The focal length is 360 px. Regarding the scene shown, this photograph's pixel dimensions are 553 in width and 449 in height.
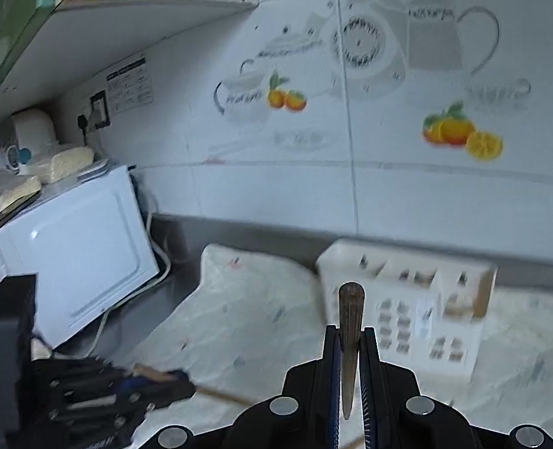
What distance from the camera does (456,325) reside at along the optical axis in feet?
1.041

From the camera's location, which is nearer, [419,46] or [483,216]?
[419,46]

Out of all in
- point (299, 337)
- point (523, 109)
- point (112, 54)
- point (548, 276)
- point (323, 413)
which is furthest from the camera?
point (112, 54)

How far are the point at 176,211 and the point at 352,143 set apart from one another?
432 millimetres

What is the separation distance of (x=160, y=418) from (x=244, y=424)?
1.318ft

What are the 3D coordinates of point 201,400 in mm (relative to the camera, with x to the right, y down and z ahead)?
(-105, 220, 412)

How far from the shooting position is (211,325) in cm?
55.4

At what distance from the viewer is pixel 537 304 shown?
1.143 feet

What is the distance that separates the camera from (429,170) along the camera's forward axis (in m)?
0.414

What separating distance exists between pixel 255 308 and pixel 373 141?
0.324 m

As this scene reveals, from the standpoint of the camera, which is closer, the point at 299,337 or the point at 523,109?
the point at 523,109

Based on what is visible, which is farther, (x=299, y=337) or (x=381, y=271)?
(x=299, y=337)

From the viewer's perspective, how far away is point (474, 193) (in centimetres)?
38.9

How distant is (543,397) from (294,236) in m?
0.423

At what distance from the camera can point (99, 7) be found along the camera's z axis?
277 mm

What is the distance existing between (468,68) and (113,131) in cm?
75.4

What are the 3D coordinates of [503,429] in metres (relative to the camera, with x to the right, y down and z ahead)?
(0.231, 0.218, 0.273)

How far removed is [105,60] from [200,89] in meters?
0.248

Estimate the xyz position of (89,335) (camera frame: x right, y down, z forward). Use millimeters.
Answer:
(-364, 199, 590)

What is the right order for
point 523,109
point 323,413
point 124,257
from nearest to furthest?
point 323,413
point 523,109
point 124,257

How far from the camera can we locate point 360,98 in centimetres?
42.9

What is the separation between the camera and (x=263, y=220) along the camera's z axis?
2.007 ft

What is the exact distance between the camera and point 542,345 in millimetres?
351
